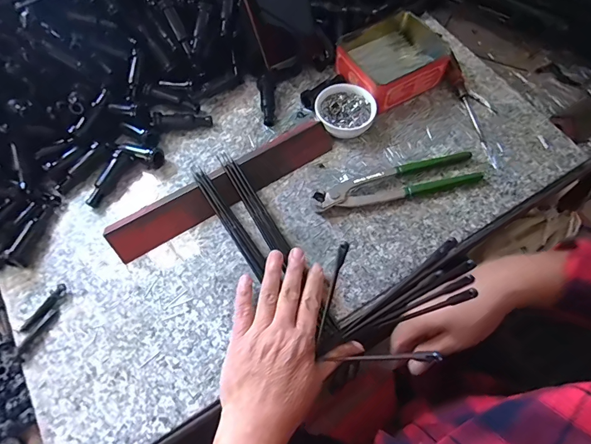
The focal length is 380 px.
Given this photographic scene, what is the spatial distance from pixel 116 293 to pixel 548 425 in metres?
0.376

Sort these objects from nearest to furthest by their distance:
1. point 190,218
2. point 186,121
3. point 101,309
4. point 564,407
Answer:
point 564,407, point 101,309, point 190,218, point 186,121

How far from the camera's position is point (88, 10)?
47.5 centimetres

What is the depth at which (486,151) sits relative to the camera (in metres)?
0.451

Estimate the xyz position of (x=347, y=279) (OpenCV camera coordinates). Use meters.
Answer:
(0.055, 0.059, 0.382)

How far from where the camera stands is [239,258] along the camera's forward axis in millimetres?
398

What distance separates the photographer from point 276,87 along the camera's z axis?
50.4 centimetres

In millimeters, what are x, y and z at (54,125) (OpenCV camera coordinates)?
(-274, -110, 455)

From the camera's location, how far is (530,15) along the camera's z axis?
553 millimetres

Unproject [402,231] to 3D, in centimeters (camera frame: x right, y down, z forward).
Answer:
(11.8, 1.0, 40.5)

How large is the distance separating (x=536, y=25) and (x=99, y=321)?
0.704 meters

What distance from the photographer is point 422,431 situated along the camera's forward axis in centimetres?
34.1

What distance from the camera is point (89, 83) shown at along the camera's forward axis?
18.45 inches

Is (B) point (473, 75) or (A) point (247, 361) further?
(B) point (473, 75)

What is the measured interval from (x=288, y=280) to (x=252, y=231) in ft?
0.265

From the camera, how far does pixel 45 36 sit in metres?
0.445

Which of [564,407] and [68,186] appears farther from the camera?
[68,186]

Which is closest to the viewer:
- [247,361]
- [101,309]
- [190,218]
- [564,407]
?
[564,407]

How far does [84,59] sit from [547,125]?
584 millimetres

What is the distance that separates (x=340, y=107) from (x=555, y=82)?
34.5 cm

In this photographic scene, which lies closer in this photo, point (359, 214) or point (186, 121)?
point (359, 214)

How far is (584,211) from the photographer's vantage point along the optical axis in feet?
4.188

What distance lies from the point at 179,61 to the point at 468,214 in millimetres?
397
